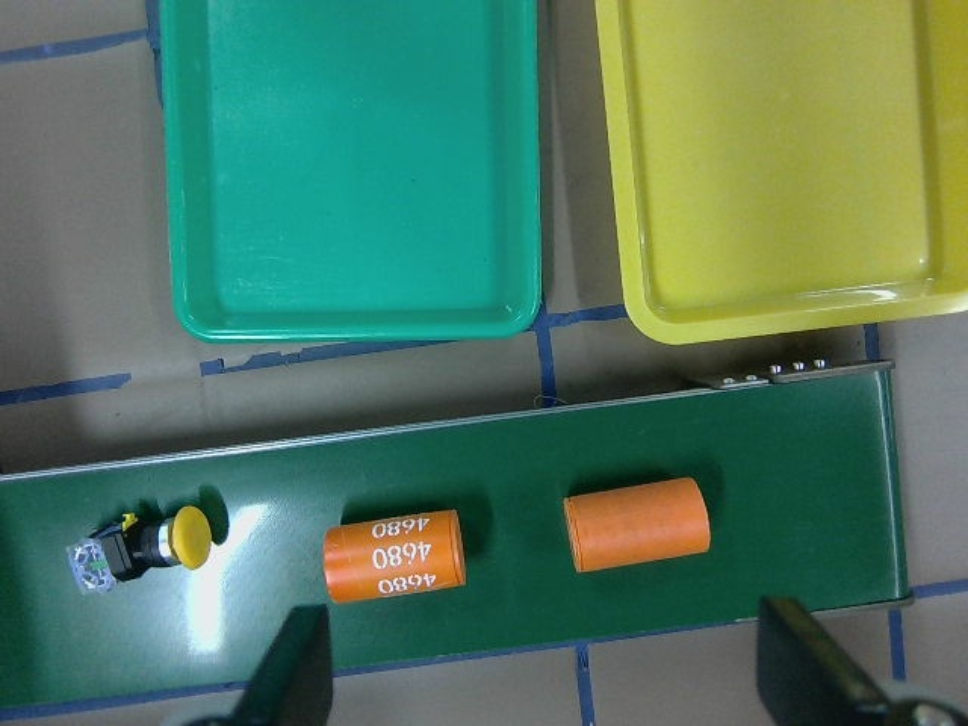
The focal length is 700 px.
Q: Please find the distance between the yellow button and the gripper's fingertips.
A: approx. 0.348 m
